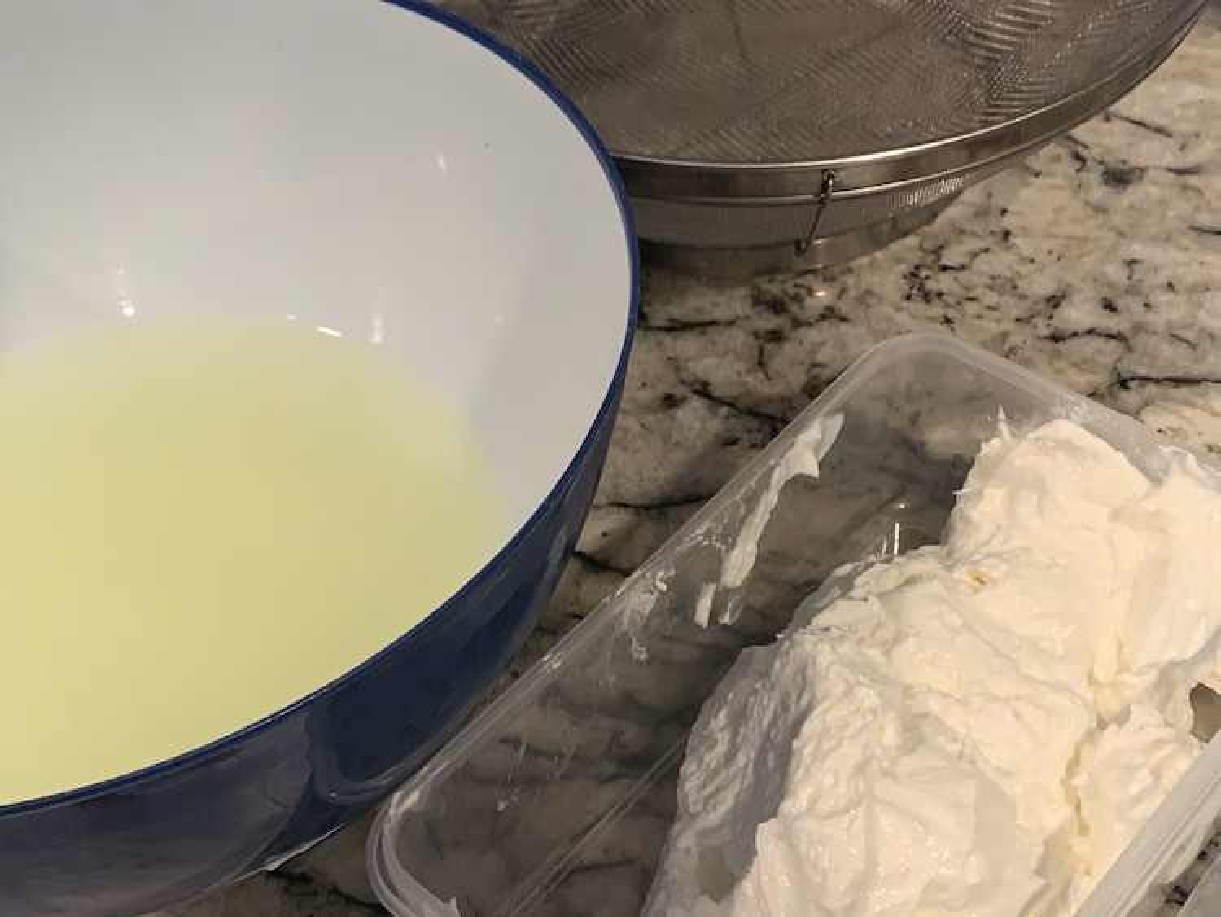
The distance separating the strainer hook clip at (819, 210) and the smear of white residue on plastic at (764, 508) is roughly 8.6 centimetres.
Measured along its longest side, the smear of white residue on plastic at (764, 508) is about 6.9 centimetres.
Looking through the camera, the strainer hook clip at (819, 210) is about 57.3 centimetres away.
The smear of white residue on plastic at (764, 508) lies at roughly 56.3 centimetres from the camera.
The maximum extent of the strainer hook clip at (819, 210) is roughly 2.6 centimetres.
